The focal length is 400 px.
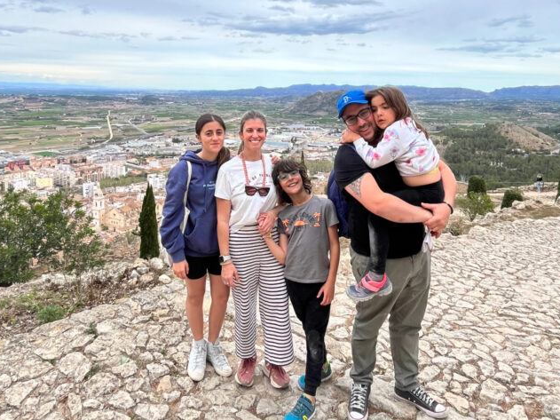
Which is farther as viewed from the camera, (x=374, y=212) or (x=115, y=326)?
(x=115, y=326)

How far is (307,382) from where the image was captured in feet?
8.44

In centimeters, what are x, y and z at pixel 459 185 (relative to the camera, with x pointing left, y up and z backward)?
(-1450, 201, -3172)

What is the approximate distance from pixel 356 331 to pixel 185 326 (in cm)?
212

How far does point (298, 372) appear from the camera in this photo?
3269mm

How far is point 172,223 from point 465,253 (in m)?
6.60

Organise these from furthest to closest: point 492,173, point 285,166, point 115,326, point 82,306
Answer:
point 492,173 → point 82,306 → point 115,326 → point 285,166

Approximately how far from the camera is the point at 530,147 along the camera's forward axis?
218 feet

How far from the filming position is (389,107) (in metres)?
2.07

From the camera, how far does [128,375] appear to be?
316 cm

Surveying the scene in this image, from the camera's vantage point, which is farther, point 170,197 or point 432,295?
point 432,295

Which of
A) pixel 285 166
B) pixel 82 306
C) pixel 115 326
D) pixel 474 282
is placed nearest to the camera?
pixel 285 166

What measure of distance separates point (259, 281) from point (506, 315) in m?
3.61

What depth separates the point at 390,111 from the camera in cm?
207

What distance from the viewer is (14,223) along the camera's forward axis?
1066 centimetres

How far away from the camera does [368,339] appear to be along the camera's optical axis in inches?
95.8

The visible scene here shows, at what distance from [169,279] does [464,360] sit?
364cm

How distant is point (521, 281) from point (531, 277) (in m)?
0.42

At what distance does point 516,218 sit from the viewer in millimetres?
12138

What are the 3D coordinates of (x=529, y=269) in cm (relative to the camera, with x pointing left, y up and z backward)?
(-438, -104, -686)

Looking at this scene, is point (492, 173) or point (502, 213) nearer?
point (502, 213)

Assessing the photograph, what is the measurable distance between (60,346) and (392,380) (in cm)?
282

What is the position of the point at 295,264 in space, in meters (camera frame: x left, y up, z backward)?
(-0.10, -0.34, -2.48)
